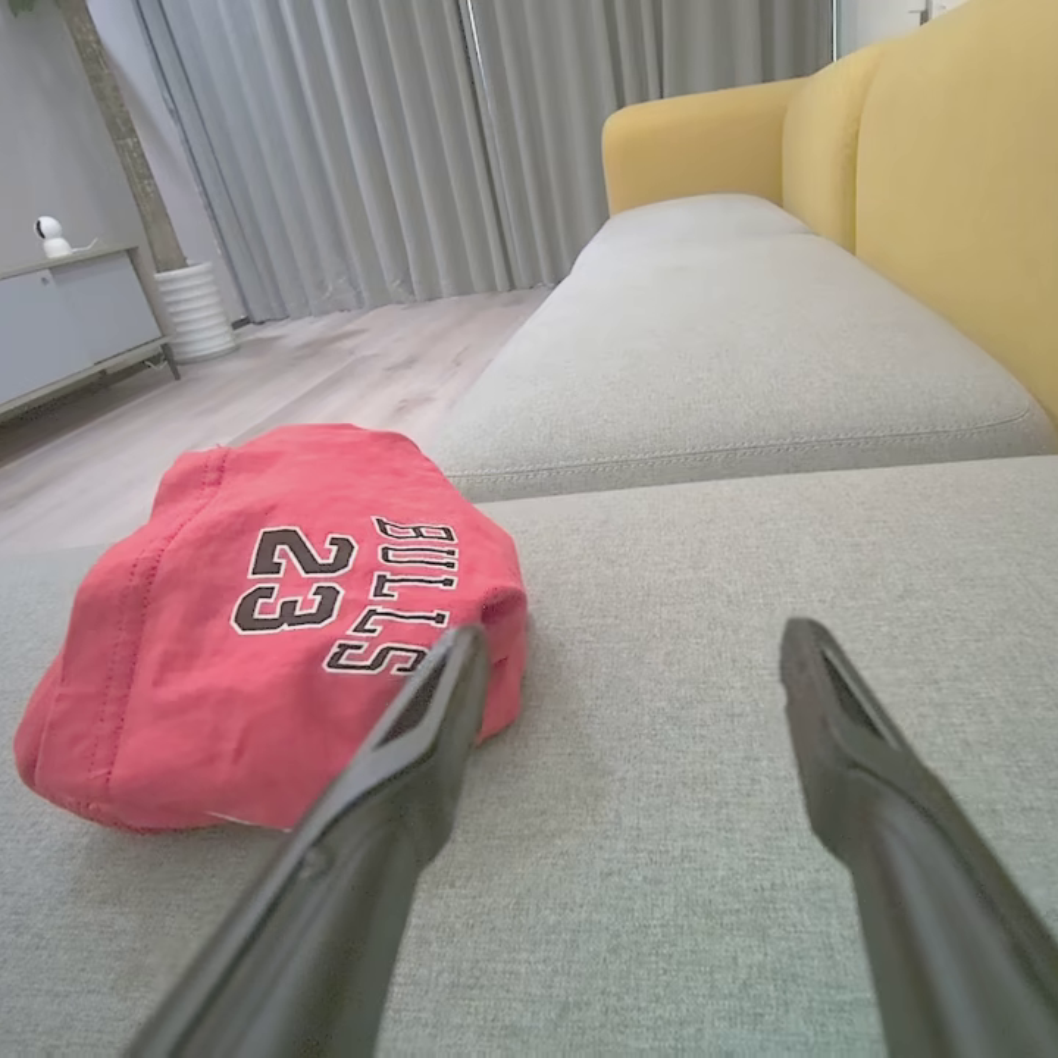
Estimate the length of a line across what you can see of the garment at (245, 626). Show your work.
Actual span ≈ 12.6 cm
Edges: (69, 629), (525, 623)
Span in the image = √((525 − 69)² + (629 − 623)²) = 456 px
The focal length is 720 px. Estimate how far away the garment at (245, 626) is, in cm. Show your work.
Distance = focal length × actual span / span in the image = 720 × 12.6 / 456 = 19.9 cm
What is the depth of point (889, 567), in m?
0.301
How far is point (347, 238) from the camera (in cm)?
355.1
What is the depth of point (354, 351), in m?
2.784
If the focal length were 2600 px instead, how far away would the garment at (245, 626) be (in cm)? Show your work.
Distance = focal length × actual span / span in the image = 2600 × 12.6 / 456 = 71.8 cm
